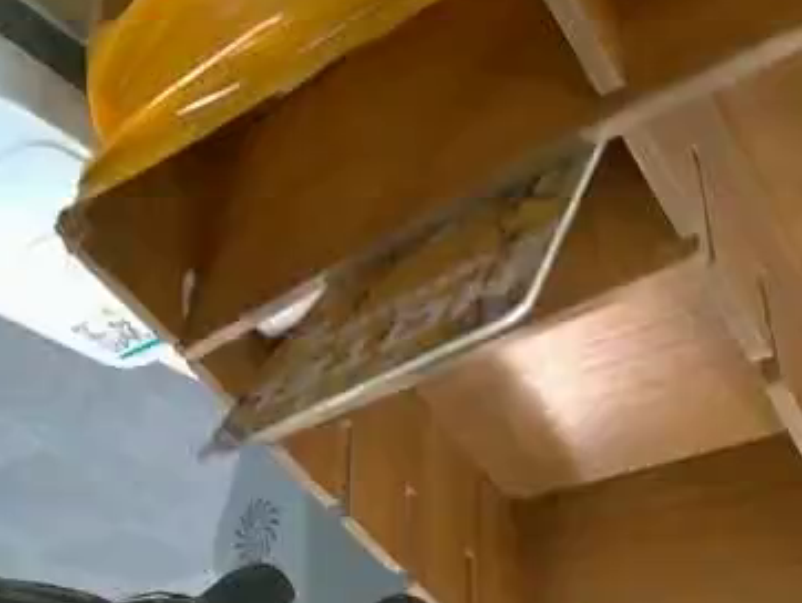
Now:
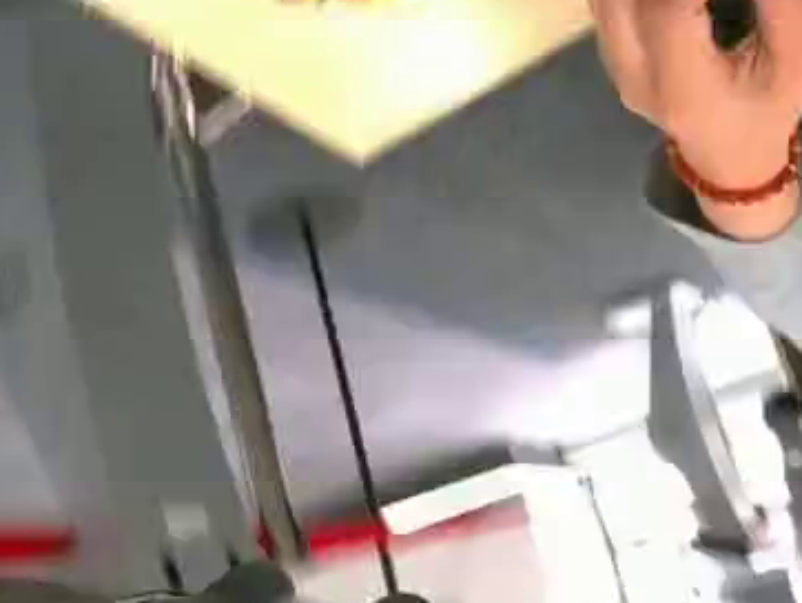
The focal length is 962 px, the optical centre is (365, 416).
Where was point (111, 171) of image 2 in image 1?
hidden
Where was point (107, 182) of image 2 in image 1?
hidden
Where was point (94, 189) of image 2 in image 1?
hidden
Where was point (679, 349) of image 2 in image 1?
out of view
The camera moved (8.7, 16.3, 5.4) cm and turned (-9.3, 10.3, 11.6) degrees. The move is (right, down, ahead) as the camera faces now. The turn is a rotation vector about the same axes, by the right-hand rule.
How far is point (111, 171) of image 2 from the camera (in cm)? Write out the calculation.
Same point in image 1: hidden, so can't triangulate
Depth ≈ 124.3 cm
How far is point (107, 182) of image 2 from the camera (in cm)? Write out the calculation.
Same point in image 1: hidden, so can't triangulate
Depth ≈ 122.8 cm
